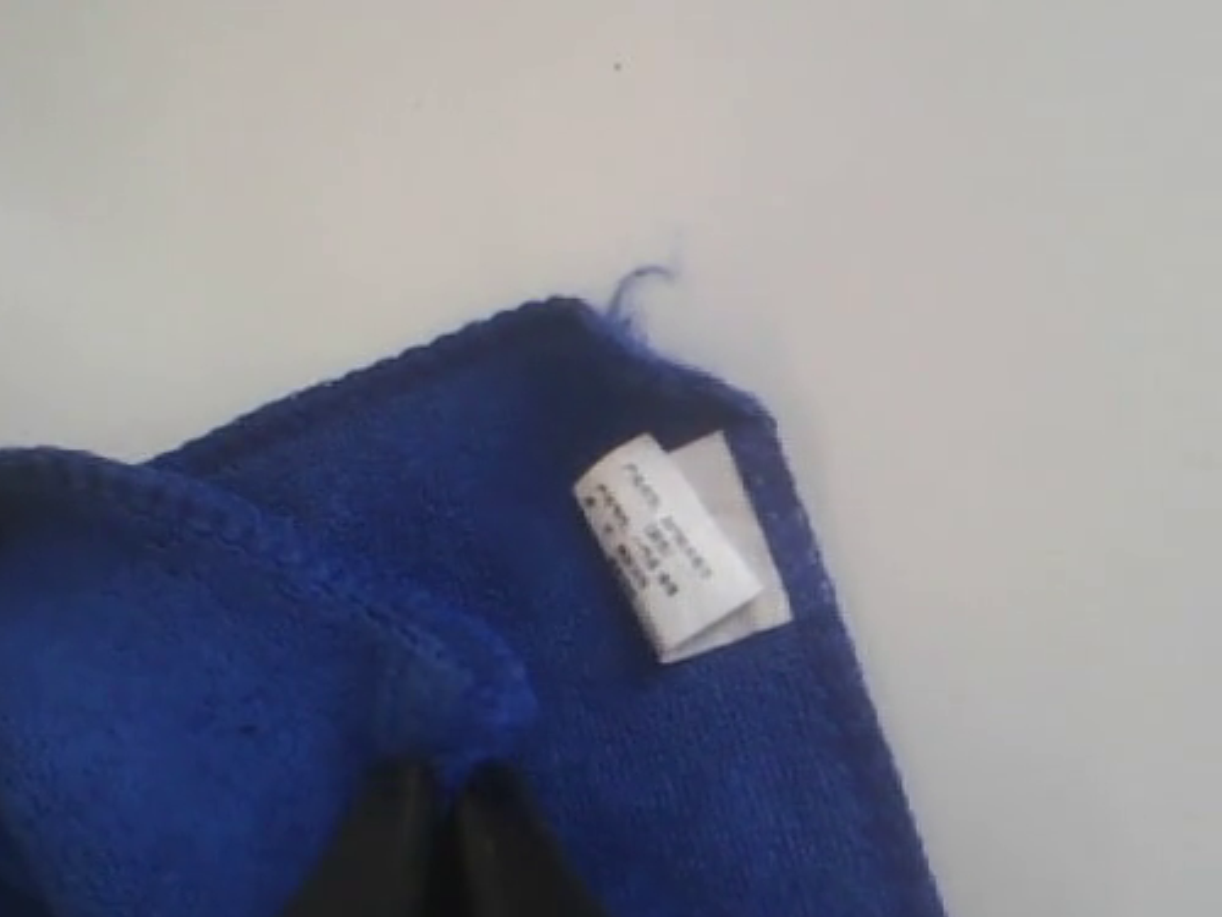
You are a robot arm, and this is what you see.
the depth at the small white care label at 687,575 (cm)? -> The depth is 14.9 centimeters.
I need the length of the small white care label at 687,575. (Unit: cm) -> It's about 2.5 centimeters long.
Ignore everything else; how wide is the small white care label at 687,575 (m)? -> 0.014 meters
